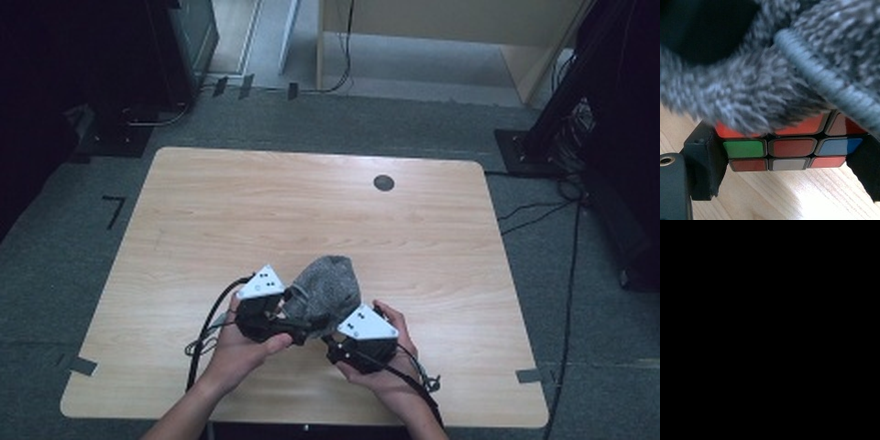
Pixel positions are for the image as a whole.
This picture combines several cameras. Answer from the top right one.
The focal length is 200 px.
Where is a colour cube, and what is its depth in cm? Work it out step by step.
Position in the image: (791, 149)
Opposite edges: (726, 151), (866, 135)
Size in the image = √((866 − 726)² + (151 − 135)²) = 141 px
Actual size ≈ 5.9 cm
Distance = focal length × actual size / size in the image = 200 × 5.9 / 141 = 8.4 cm
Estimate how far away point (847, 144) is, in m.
0.084
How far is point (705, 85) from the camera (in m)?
0.067
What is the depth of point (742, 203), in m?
0.132
